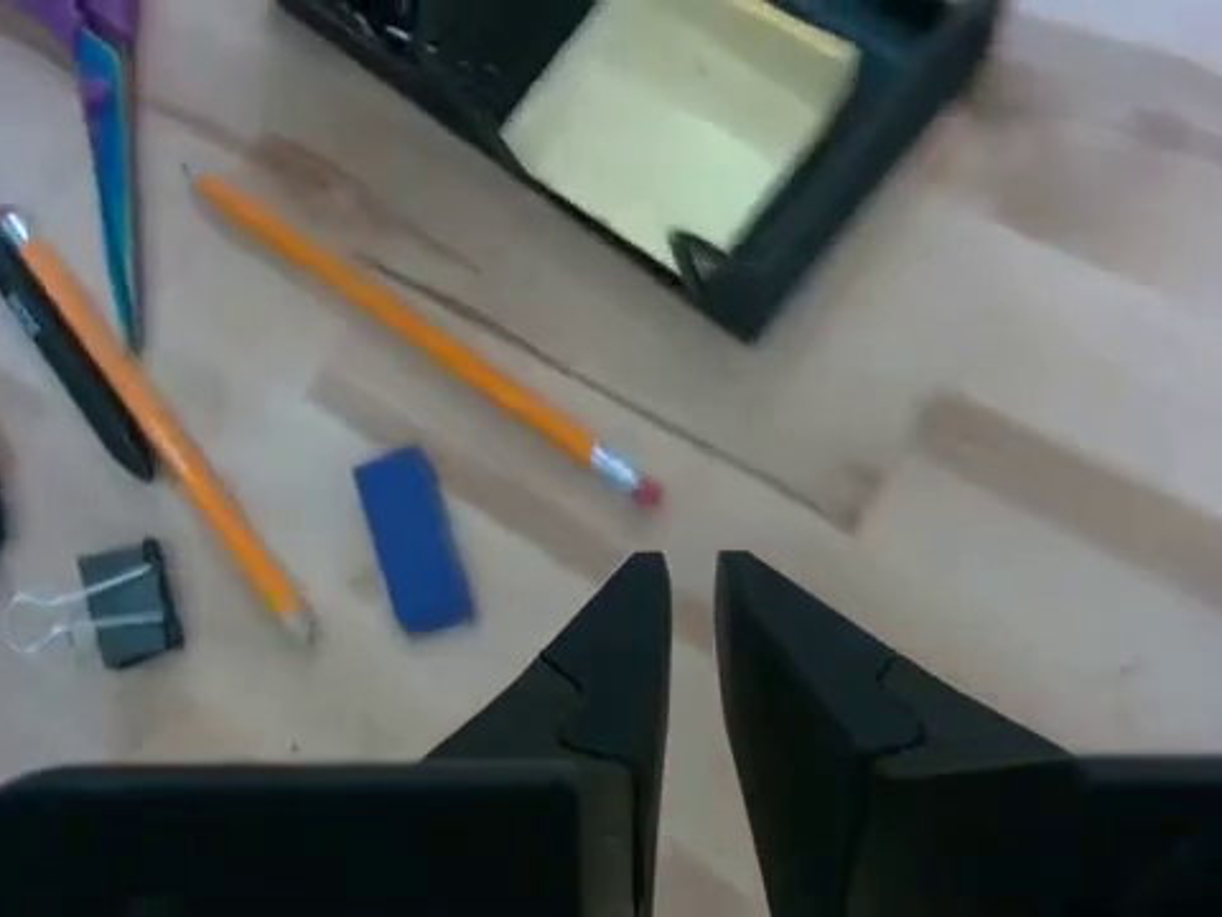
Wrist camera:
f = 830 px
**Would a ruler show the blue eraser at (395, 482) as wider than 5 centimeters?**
no

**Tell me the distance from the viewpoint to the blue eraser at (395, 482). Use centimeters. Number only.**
22.5

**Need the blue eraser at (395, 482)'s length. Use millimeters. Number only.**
49

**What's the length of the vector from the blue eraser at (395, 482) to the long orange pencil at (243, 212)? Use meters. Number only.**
0.105

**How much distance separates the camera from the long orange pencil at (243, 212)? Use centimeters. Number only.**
25.6

